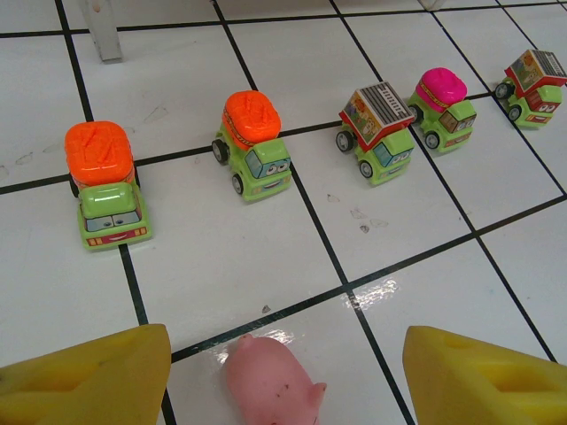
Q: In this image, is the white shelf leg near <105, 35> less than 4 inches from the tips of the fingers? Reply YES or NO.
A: NO
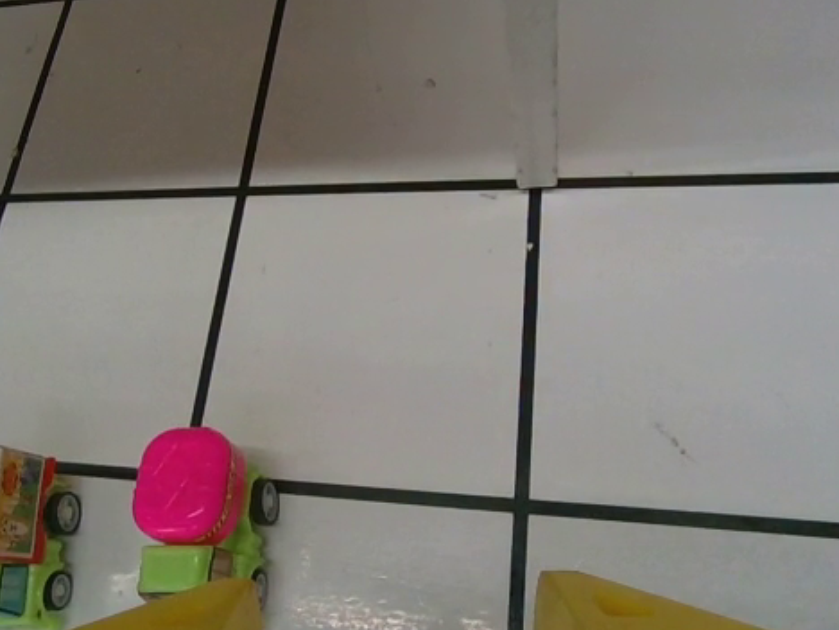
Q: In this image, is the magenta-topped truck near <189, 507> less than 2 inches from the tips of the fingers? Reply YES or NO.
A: NO
